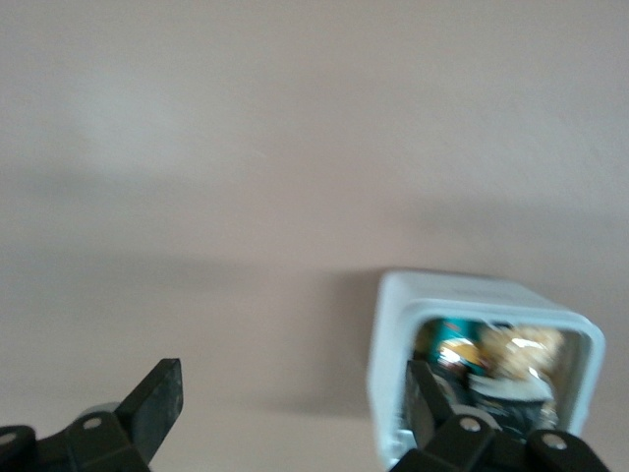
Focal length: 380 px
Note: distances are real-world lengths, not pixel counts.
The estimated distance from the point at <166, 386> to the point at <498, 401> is 26 centimeters.
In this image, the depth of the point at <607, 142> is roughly 37 centimeters.
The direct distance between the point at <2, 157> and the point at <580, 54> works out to 56 centimeters.
